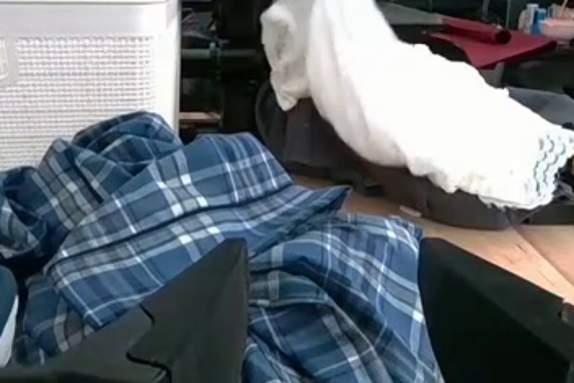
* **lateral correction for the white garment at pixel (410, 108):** Right.
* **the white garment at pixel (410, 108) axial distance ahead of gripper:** 38.8 centimeters.
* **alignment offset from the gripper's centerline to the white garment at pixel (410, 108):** 10.2 centimeters right; 6.4 centimeters down.
